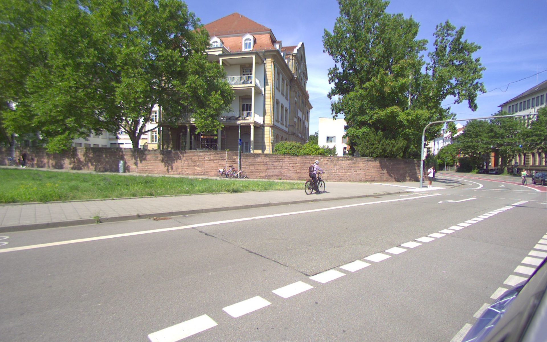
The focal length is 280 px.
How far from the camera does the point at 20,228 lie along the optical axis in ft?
20.9

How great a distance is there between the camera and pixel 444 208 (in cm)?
1098

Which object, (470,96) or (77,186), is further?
(470,96)

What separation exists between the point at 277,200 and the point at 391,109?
681 inches

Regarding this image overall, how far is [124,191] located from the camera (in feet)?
38.8

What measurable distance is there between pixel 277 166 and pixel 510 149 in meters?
84.5

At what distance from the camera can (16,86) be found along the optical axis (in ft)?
112

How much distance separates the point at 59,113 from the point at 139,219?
841 inches

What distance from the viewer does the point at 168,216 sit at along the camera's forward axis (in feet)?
27.3

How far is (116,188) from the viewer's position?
12034mm

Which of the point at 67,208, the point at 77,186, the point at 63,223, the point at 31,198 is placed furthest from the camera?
the point at 77,186

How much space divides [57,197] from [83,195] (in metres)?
0.75

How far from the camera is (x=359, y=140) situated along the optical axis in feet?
91.1

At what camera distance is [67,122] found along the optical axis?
2872cm

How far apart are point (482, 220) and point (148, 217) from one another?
987 cm

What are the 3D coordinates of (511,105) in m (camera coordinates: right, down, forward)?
(66.68, -16.47, 78.14)

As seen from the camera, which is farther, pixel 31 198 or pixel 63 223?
pixel 31 198

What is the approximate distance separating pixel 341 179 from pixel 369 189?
744 cm

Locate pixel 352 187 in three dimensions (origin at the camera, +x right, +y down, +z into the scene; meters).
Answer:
(5.57, 1.30, 18.97)

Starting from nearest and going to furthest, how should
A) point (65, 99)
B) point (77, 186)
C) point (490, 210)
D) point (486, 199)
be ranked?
point (490, 210), point (77, 186), point (486, 199), point (65, 99)

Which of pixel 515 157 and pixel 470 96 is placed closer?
pixel 470 96

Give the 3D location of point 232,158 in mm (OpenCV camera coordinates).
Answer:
(-3248, -781, 24934)

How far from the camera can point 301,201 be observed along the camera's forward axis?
12.3m
